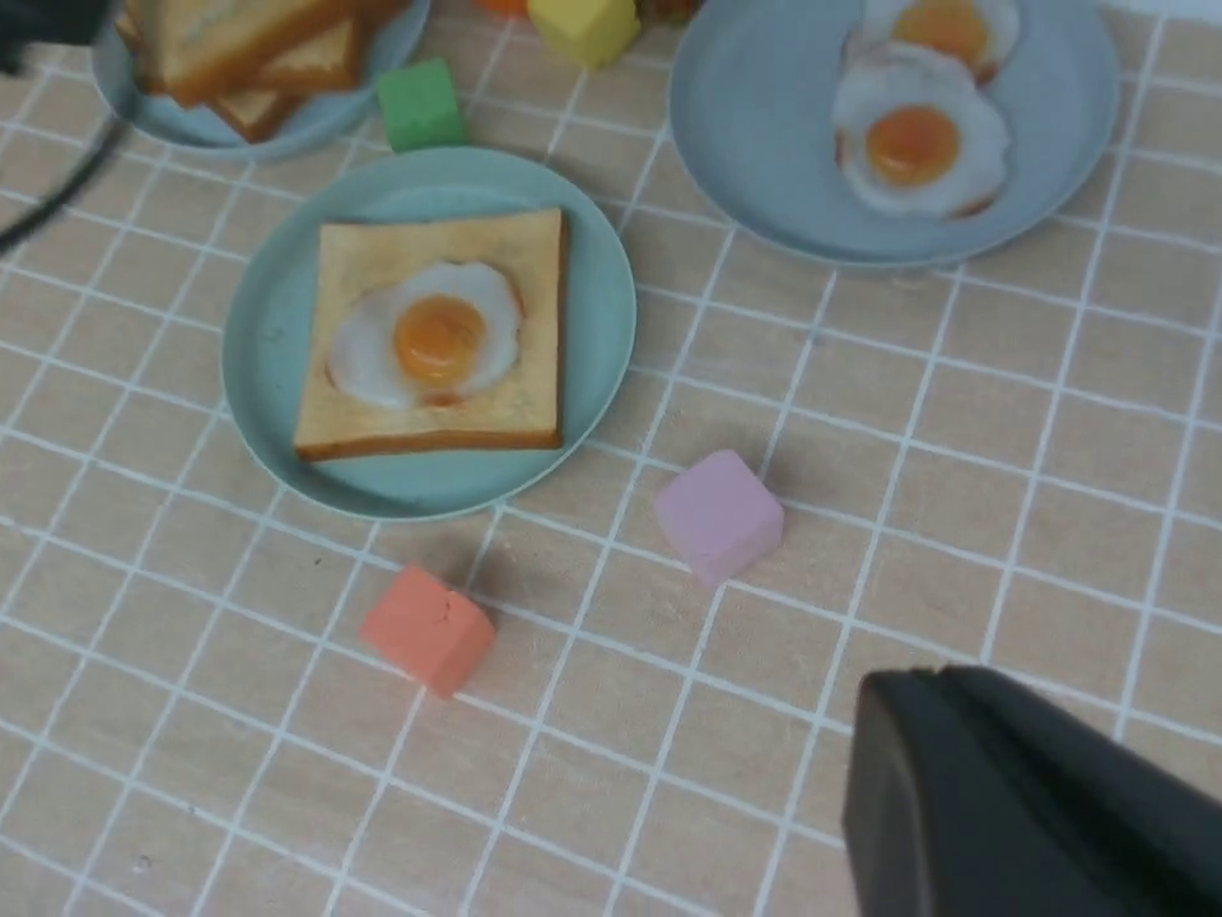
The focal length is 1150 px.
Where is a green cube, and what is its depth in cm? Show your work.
Location: (424, 122)
Endpoints: (408, 68), (430, 147)
Size in the image = sqrt((430 - 408)^2 + (147 - 68)^2) = 82 px
Real size ≈ 3.9 cm
Distance = focal length * real size / size in the image = 1150 * 3.9 / 82 = 54.7 cm
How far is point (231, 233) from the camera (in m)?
0.584
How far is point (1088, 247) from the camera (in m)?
0.482
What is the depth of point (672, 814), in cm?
42.7
